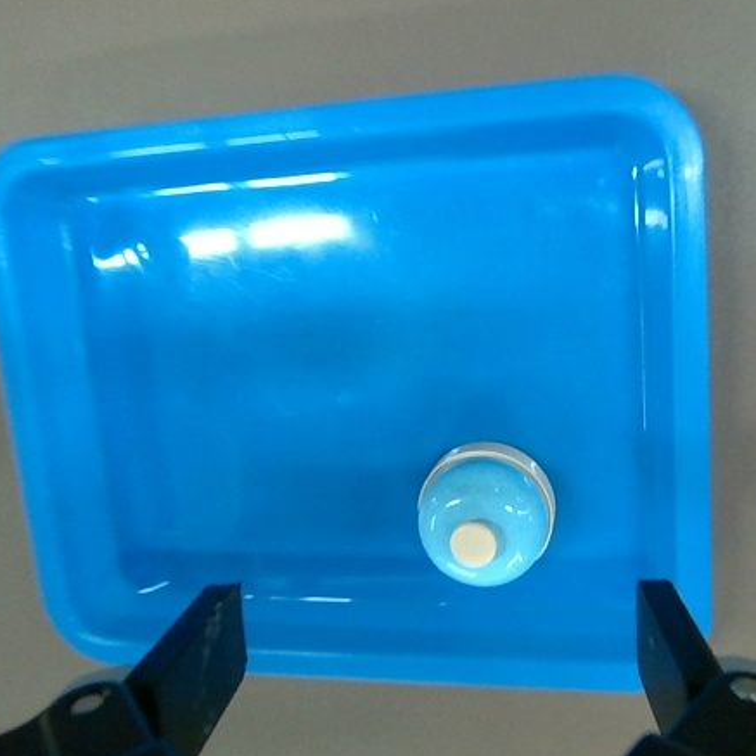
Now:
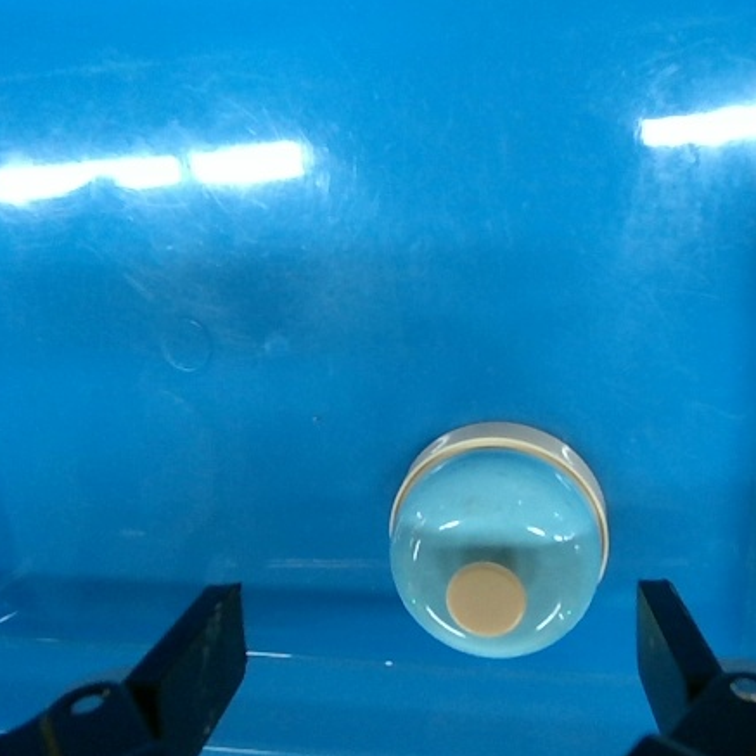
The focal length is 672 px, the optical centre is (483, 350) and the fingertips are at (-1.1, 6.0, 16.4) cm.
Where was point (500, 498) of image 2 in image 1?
[482, 486]
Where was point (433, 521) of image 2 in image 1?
[442, 501]
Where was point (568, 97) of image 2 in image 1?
[517, 238]
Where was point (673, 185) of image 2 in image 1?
[583, 288]
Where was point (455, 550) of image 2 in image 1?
[456, 518]
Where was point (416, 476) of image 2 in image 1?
[434, 474]
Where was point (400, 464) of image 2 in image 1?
[425, 469]
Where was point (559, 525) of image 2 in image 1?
[520, 504]
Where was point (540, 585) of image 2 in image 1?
[506, 538]
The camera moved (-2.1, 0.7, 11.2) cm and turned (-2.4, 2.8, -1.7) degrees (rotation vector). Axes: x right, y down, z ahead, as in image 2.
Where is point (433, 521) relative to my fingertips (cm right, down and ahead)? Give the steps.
In image 1: (442, 501)
Lens distortion: small
Without the rotation = (442, 501) rotated by (2.4, -2.8, 1.7) degrees = (405, 471)
Disparity in y = 471 - 521 = -50 px
Pixels from centre = 471 - 350 = 121 px
Depth = (focal length * move down - pixels from centre * move ahead) / disparity = (672 * 0.7 - 121 * 11.2) / (-50) = (470.4 - 1355.2) / (-50) = -884.8 / (-50) = 17.7 cm
Right of the camera = (x - centre x) * depth / focal length = (433 - 483) * 17.7 / 672 = -1.3 cm
Down from the camera = (y - centre y) * depth / focal length = (521 - 350) * 17.7 / 672 = 4.5 cm
Offset = (right, down, depth) - fingertips = (-1.3, 4.5, 17.7) - (-1.1, 6.0, 16.4) = (-0.2, -1.5, 1.3) cm
Between the fingers? no
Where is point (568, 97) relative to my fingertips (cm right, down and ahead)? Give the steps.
In image 1: (517, 238)
Lens distortion: small
Without the rotation = (517, 238) rotated by (2.4, -2.8, 1.7) degrees = (488, 210)
Disparity in y = 210 - 97 = 113 px
Pixels from centre = 210 - 350 = -140 px
Depth = (focal length * move down - pixels from centre * move ahead) / disparity = (672 * 0.7 - (-140) * 11.2) / 113 = (470.4 - (-1568)) / 113 = 2038.4 / 113 = 18.0 cm
Right of the camera = (x - centre x) * depth / focal length = (568 - 483) * 18.0 / 672 = 2.3 cm
Down from the camera = (y - centre y) * depth / focal length = (97 - 350) * 18.0 / 672 = -6.8 cm
Offset = (right, down, depth) - fingertips = (2.3, -6.8, 18.0) - (-1.1, 6.0, 16.4) = (3.4, -12.8, 1.6) cm
Between the fingers? no
